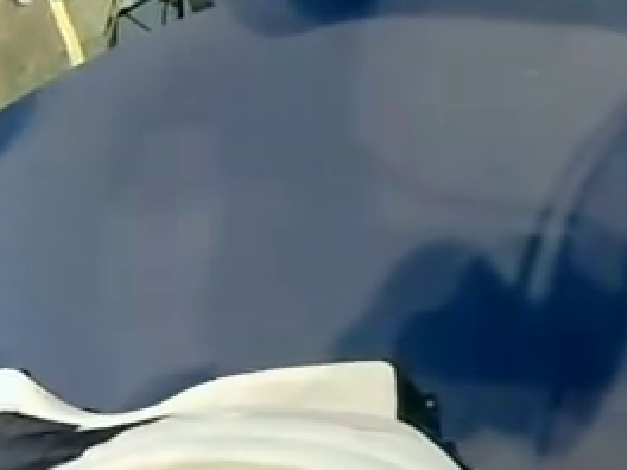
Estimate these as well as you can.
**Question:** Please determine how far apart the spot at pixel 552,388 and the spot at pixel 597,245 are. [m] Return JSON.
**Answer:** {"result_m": 0.125}

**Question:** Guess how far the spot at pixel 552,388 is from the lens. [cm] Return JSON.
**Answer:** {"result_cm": 34.3}

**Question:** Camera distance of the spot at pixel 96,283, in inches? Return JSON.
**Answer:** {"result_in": 18.0}

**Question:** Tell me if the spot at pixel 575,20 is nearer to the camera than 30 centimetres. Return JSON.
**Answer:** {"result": false}

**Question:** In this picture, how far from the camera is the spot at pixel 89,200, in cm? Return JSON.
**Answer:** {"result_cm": 48.4}

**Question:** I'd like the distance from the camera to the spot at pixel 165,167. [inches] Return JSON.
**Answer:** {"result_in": 18.5}

